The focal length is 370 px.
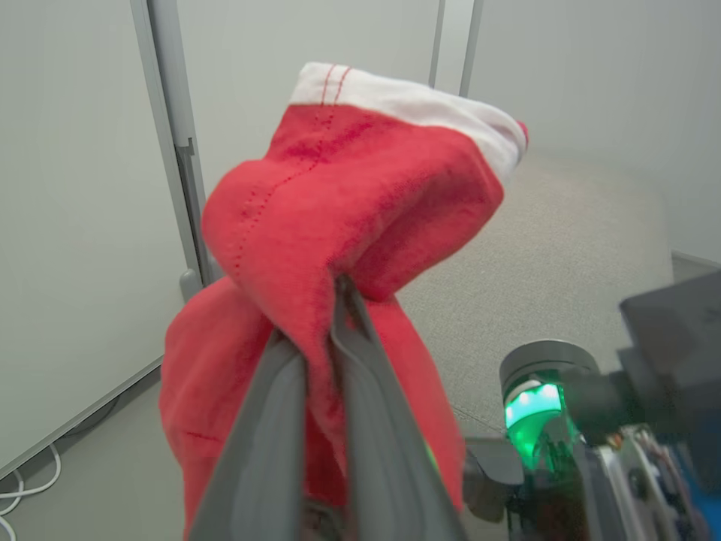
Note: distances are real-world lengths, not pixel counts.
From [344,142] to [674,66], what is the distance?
1352mm

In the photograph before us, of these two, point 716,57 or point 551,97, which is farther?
point 551,97

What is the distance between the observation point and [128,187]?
577mm

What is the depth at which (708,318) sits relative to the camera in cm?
7.0

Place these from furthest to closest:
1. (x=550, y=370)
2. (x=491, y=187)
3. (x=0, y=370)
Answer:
(x=0, y=370)
(x=550, y=370)
(x=491, y=187)

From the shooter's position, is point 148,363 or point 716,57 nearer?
point 148,363

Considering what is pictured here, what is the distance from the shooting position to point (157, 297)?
0.699 m

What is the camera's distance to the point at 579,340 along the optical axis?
0.443 meters

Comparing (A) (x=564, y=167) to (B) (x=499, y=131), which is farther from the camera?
(A) (x=564, y=167)

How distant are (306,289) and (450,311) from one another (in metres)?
0.422

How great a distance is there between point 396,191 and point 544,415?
4.32 inches

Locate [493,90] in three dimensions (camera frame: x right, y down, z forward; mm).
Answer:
(460, -622, 1271)

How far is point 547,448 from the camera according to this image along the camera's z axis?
132 millimetres

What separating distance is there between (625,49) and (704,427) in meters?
1.358

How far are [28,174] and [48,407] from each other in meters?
0.394

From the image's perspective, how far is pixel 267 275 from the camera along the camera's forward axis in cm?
7.8

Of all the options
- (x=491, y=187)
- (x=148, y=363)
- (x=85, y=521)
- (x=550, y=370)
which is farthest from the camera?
(x=148, y=363)

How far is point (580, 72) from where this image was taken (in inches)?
43.97

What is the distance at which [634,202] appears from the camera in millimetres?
859

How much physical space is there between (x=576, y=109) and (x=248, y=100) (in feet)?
3.347

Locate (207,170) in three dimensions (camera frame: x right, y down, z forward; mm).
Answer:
(-304, -201, 705)

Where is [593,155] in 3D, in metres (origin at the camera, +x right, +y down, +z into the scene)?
(0.746, -0.368, 1.200)

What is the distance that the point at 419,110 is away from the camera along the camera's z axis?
0.346 feet
